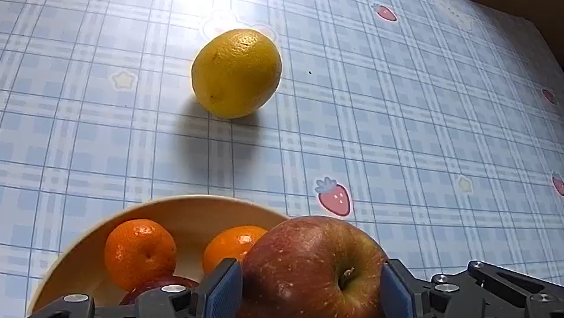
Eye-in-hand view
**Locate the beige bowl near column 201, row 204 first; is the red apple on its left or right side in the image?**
right

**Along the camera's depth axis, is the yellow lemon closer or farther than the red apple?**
farther

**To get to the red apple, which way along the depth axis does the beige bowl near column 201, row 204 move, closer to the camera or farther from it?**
closer

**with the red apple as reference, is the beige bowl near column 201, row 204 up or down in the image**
up

